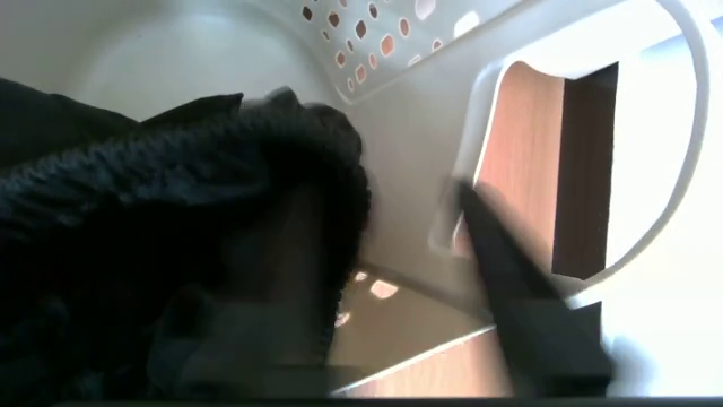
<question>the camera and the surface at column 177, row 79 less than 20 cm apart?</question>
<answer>no</answer>
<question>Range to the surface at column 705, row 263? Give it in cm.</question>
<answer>38.4 cm</answer>
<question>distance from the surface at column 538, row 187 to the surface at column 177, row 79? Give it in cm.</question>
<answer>54.0 cm</answer>
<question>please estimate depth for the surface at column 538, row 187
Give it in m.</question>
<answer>0.574 m</answer>
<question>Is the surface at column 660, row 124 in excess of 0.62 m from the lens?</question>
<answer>no</answer>
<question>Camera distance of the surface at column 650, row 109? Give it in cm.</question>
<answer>45.6 cm</answer>
